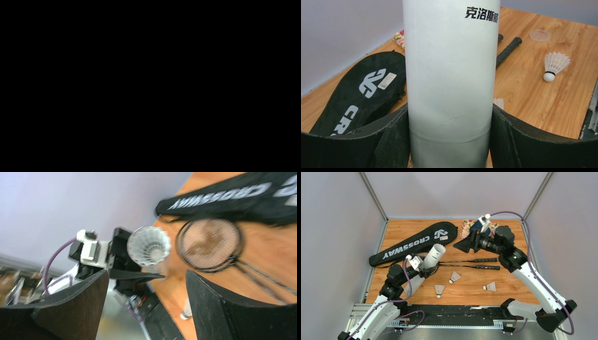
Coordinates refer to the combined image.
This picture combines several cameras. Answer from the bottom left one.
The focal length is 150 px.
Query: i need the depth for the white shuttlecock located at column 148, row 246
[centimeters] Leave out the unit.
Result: 25.4
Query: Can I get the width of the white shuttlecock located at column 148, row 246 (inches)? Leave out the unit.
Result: 2.6
